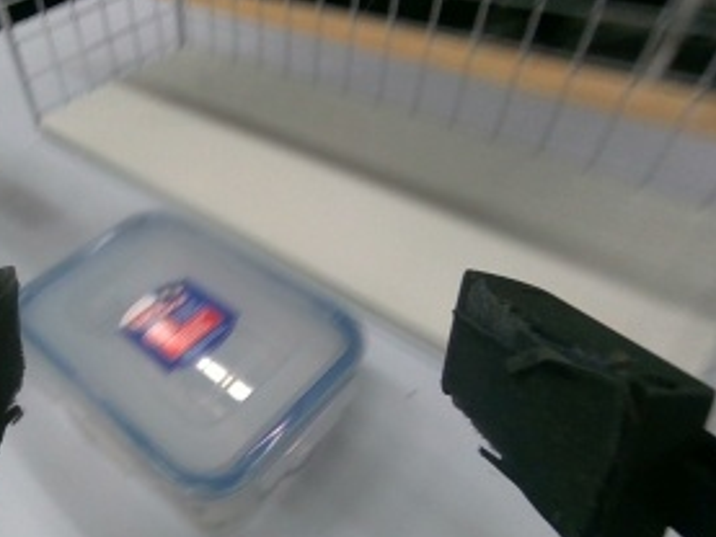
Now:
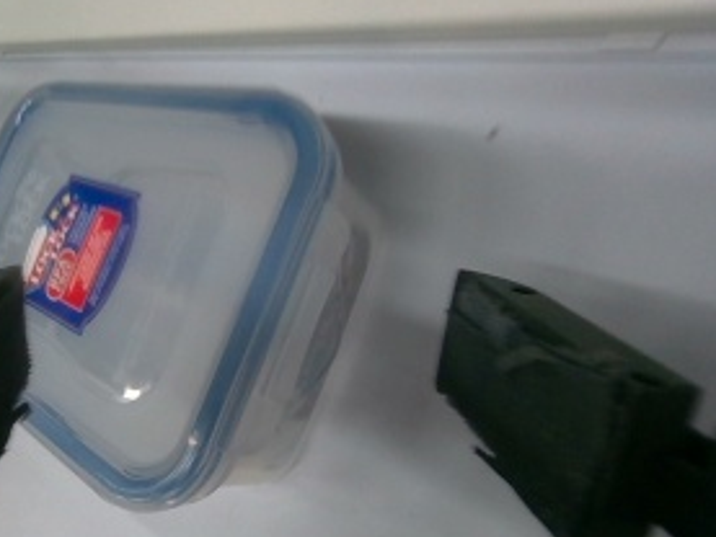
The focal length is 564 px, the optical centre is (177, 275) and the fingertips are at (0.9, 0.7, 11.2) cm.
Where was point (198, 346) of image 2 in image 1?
[257, 416]
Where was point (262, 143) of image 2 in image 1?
[325, 331]
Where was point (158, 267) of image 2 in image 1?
[240, 362]
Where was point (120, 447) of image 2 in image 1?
[180, 451]
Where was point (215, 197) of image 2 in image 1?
[289, 344]
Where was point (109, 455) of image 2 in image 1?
[167, 455]
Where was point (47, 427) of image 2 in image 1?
[122, 422]
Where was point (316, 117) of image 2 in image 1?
[365, 336]
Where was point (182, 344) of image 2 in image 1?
[246, 410]
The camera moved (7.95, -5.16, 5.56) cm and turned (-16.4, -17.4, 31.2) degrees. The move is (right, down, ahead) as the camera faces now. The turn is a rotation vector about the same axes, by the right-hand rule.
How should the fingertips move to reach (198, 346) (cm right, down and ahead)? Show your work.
In image 1: (257, 416)
Lens distortion: small
Corrected for the turn = (257, 416) rotated by (16.4, 17.4, -31.2) degrees = (460, 148)
Disparity in x = 460 - 198 = 262 px
Pixels from centre = 460 - 177 = 283 px
Depth = (focal length × move right - pixels from centre × move ahead) / disparity = (564 × 7.95 - 283 × 5.56) / 262 = (4483.8 - 1573.48) / 262 = 2910.32 / 262 = 11.1 cm
Right of the camera = (x - centre x) × depth / focal length = (198 - 177) × 11.1 / 564 = 0.4 cm
Down from the camera = (y - centre y) × depth / focal length = (346 - 275) × 11.1 / 564 = 1.4 cm
From the fingertips = (right, down, depth) - fingertips = (0.4, 1.4, 11.1) - (0.9, 0.7, 11.2) = (-0.5, 0.7, -0.1) cm
Between the fingers? yes
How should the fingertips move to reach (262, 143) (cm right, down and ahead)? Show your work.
In image 1: (325, 331)
Lens distortion: small
Corrected for the turn = (325, 331) rotated by (16.4, 17.4, -31.2) degrees = (494, 18)
Disparity in x = 494 - 262 = 232 px
Pixels from centre = 494 - 177 = 317 px
Depth = (focal length × move right - pixels from centre × move ahead) / disparity = (564 × 7.95 - 317 × 5.56) / 232 = (4483.8 - 1762.52) / 232 = 2721.28 / 232 = 11.7 cm
Right of the camera = (x - centre x) × depth / focal length = (262 - 177) × 11.7 / 564 = 1.8 cm
Down from the camera = (y - centre y) × depth / focal length = (143 - 275) × 11.7 / 564 = -2.7 cm
From the fingertips = (right, down, depth) - fingertips = (1.8, -2.7, 11.7) - (0.9, 0.7, 11.2) = (0.9, -3.4, 0.5) cm
Between the fingers? no
